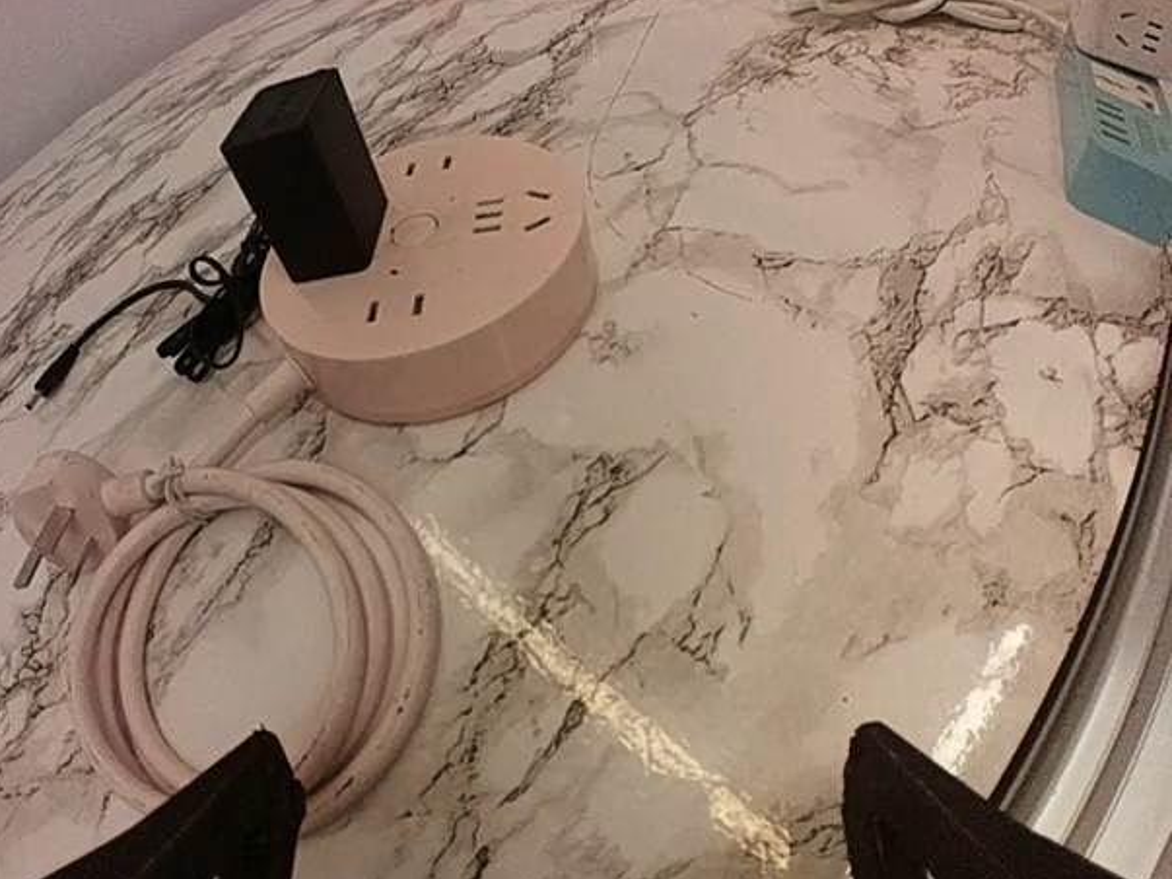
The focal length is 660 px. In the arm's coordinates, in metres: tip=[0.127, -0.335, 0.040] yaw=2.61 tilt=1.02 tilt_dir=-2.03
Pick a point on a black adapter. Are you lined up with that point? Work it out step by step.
Black adapter: at (298, 156)
Spot straight below the gripper: (590, 786)
Offset right in the picture ≈ -0.060 m
Offset up in the picture ≈ 0.130 m
Picture right, in the arm's axes = (cos(yaw), sin(yaw)) = (cos(2.61), sin(2.61)) = (-0.862, 0.507)
Picture up, in the arm's axes = (-sin(yaw), cos(yaw)) = (-0.507, -0.862)
Move = offset right · picture right + offset up · picture up = -0.060 · (-0.862, 0.507) + 0.130 · (-0.507, -0.862) = (-0.014, -0.142) m
New position = tip + move = (0.127, -0.335) + (-0.014, -0.142) = (0.113, -0.477) m
Length of the move = √((-0.014)² + (-0.142)²) = 0.143 m
Lined up (within 0.02 m)? 0.143 ≥ 0.02, so no
